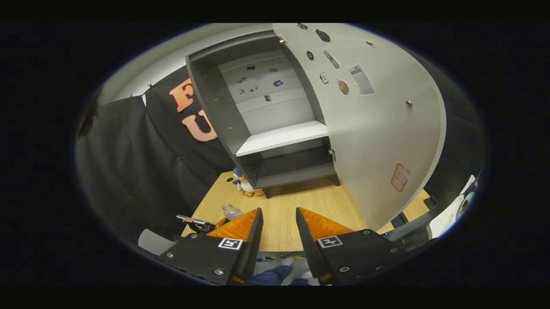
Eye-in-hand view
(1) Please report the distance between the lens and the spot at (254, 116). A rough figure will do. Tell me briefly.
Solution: From the lens, the spot at (254, 116) is about 744 millimetres away.
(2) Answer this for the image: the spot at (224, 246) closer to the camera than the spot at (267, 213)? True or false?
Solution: True.
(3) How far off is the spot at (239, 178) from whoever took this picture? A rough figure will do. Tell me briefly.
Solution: Along the camera's viewing axis, the spot at (239, 178) is 713 millimetres out.
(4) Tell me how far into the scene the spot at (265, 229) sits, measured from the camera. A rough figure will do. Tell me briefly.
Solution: The spot at (265, 229) lies at roughly 514 millimetres from the camera.
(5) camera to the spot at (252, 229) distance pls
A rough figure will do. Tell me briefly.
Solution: Measured from the camera, the spot at (252, 229) is 98 millimetres away.
